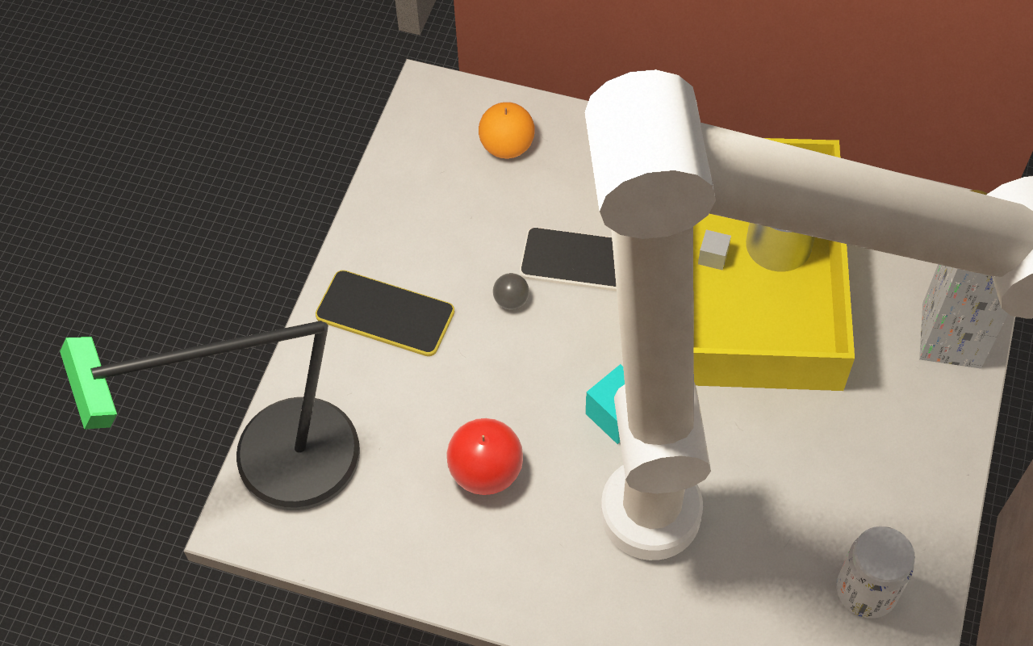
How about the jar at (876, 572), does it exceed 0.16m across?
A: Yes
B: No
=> B
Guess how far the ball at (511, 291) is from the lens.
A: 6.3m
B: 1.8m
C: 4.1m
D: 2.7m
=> B
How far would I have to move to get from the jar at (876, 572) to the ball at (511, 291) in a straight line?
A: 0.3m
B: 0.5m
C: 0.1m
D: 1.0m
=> B
